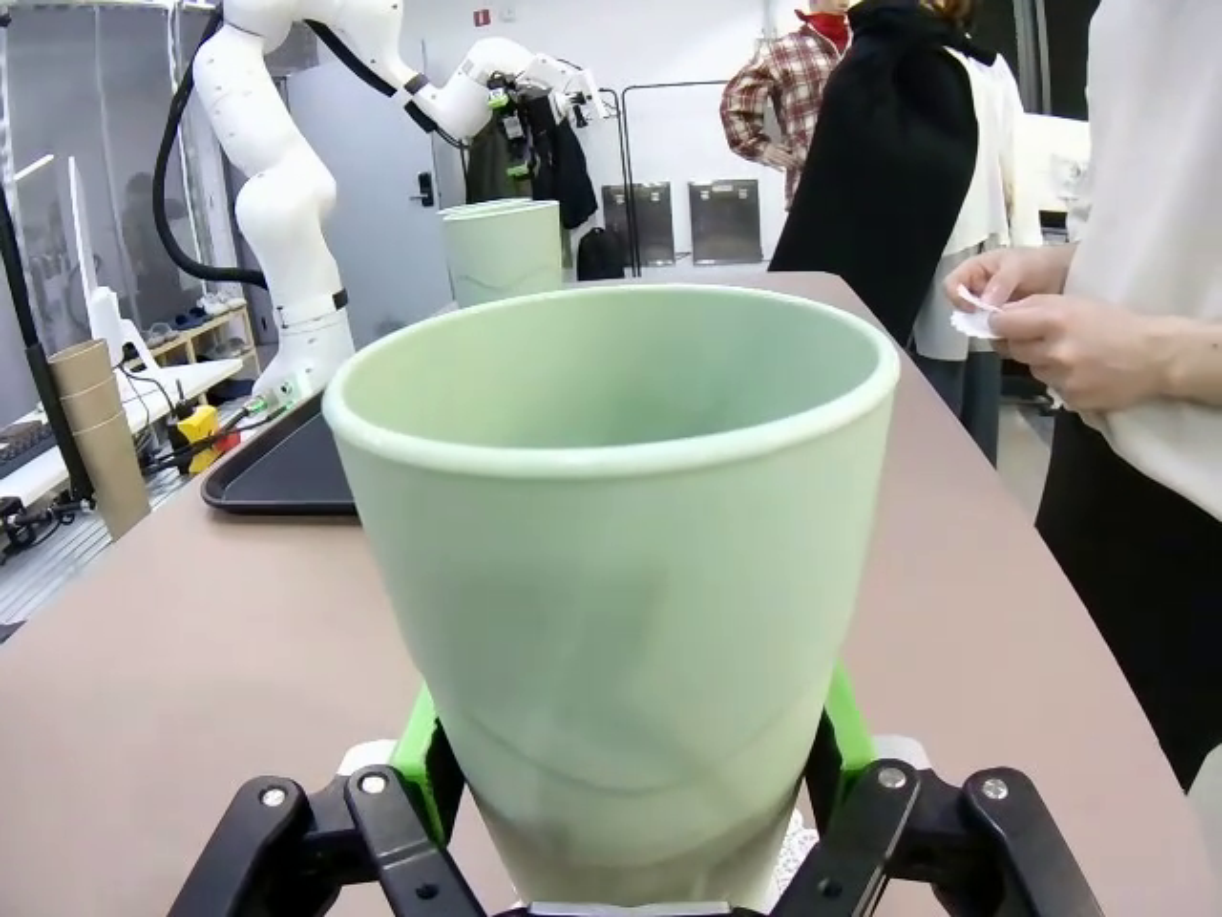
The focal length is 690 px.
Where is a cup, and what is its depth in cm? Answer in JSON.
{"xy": [613, 482], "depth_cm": 6.2}
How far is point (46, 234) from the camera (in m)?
2.194
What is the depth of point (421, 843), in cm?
8.2
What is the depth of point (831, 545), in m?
0.076
